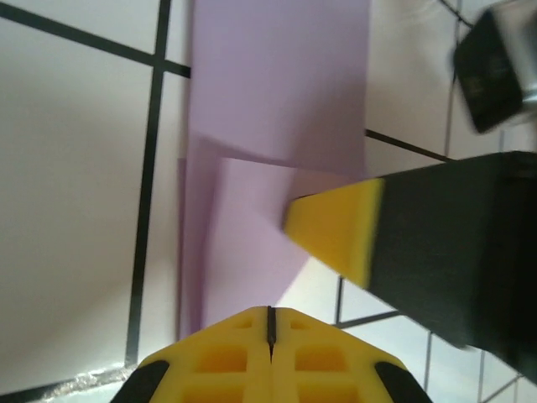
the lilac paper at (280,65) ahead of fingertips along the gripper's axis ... 3 inches.
